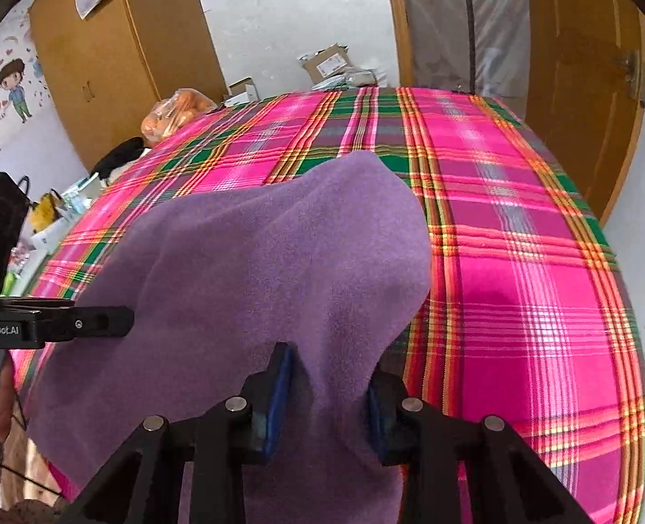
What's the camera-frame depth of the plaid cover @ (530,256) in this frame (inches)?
6.0
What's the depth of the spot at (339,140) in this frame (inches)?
12.4
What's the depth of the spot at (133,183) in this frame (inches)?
15.6
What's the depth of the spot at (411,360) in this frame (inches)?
5.0
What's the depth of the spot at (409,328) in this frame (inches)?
5.5
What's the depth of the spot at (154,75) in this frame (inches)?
31.3
